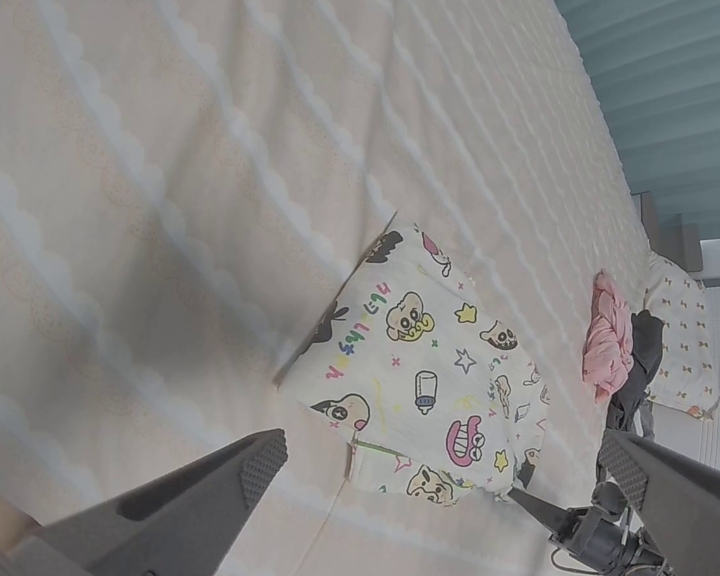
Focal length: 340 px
**Question:** Looking at this photo, what's the depth of the spot at (x=505, y=29), in millimetres? Digits only.
**Answer:** 493

**Question:** How far back from the lens is the spot at (x=418, y=539), in millimetres? Digits only.
**Answer:** 302

**Question:** please estimate depth for the spot at (x=648, y=217)
[millimetres] Digits only.
**Answer:** 1290

